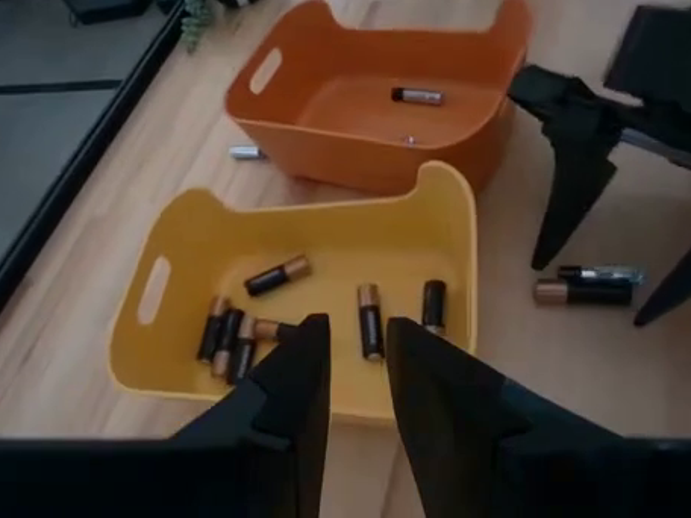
**Question:** If we drive the gripper forward 5 inches, do the fingertips go past the point where they'd be even with the yellow tray at [276, 261]?
**Answer:** nope

**Question:** Keeping the gripper fixed, does the yellow tray at [276, 261] need to slide rightward to come in line with it?
**Answer:** yep

**Question:** Along the gripper's pointing axis, does a displacement of 20 inches leave the fingertips short of the plane level with the orange tray at [323, 117]?
**Answer:** nope

**Question:** To increase the distance from the orange tray at [323, 117], which vertical direction in the image should the gripper take?
**Answer:** down

**Question:** In image coordinates, must the orange tray at [323, 117] move up or down to reach the yellow tray at [276, 261]?
**Answer:** down

